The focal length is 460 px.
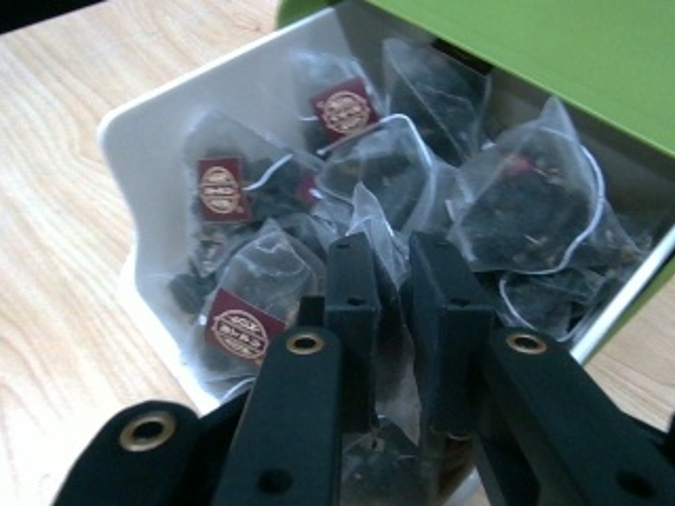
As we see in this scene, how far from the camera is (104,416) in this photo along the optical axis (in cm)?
19.4

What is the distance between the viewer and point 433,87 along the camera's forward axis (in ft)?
0.461

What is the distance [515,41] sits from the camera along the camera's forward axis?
0.135m

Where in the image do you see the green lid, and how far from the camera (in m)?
[635,74], 0.124 m

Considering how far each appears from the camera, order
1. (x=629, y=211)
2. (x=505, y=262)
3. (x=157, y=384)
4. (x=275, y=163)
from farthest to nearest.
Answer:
1. (x=157, y=384)
2. (x=275, y=163)
3. (x=629, y=211)
4. (x=505, y=262)

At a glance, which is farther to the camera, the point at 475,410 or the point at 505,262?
the point at 505,262

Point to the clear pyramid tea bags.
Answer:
[519,205]

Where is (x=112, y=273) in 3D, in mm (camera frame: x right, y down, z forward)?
(-117, 10, 239)

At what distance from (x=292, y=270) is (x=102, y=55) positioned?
1.157 feet

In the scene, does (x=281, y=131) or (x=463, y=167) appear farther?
(x=281, y=131)

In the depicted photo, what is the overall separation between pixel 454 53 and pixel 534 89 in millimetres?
27

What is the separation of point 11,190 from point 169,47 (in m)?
0.175

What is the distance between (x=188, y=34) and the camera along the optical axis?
1.274 ft

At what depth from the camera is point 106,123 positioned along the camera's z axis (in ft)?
0.446

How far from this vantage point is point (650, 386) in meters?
0.199

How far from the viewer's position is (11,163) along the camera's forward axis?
291mm

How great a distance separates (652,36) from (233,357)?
15.6 centimetres

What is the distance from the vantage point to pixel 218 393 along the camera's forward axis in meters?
0.121

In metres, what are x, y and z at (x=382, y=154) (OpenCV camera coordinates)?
(0.012, -0.027, 0.126)

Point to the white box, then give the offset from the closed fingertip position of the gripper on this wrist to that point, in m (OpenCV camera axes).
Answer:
(133, 138), offset (-0.073, -0.042, 0.030)
